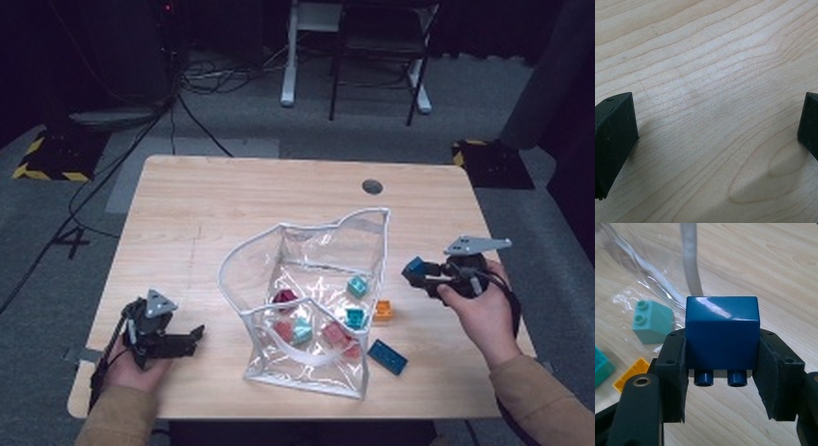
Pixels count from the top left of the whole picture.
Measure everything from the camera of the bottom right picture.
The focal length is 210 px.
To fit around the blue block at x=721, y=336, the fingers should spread 3.1 cm.
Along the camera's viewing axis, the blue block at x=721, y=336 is 9.1 cm out.
